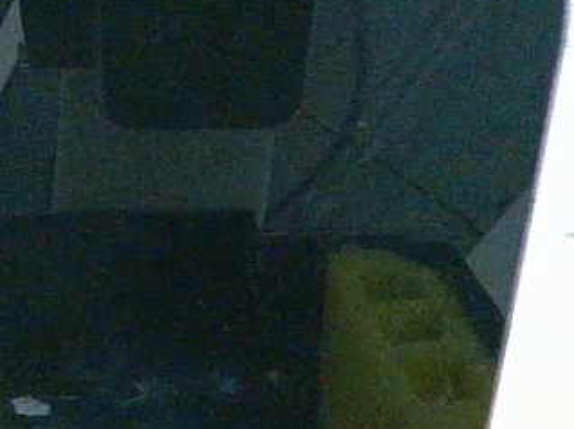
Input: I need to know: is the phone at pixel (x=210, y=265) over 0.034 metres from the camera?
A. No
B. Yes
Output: B
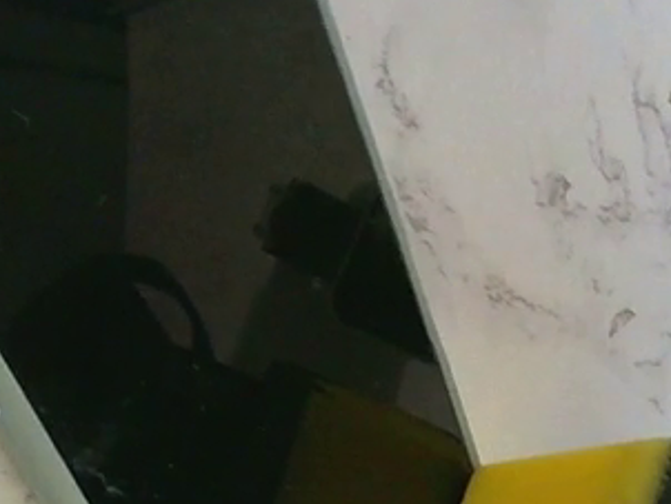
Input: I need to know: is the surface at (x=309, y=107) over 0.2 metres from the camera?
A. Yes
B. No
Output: B
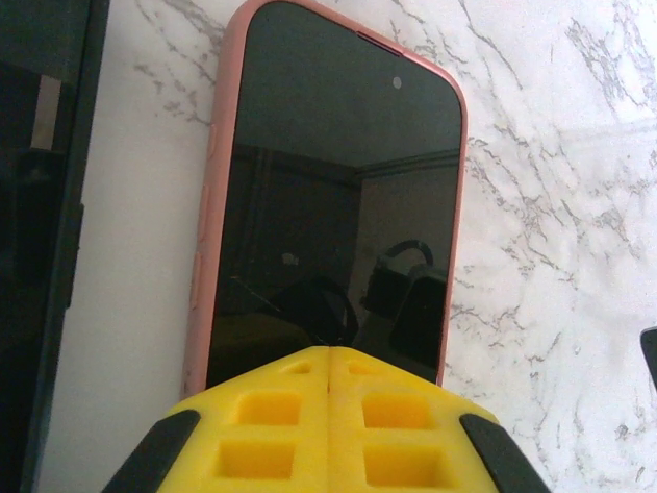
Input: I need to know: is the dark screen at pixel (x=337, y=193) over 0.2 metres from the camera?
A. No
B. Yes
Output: A
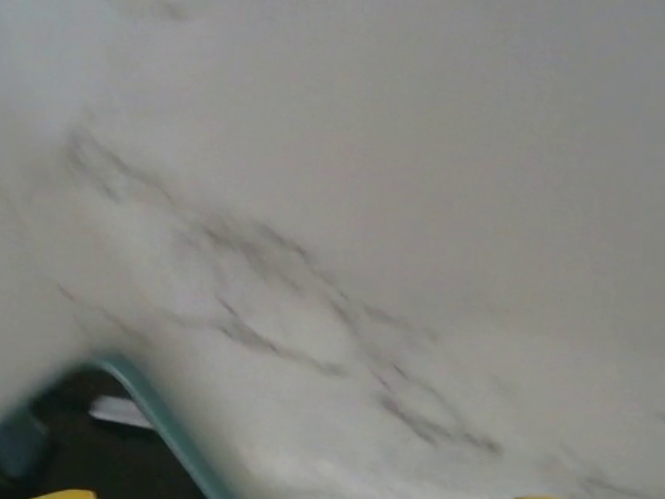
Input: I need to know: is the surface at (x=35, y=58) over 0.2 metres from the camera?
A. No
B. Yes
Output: A
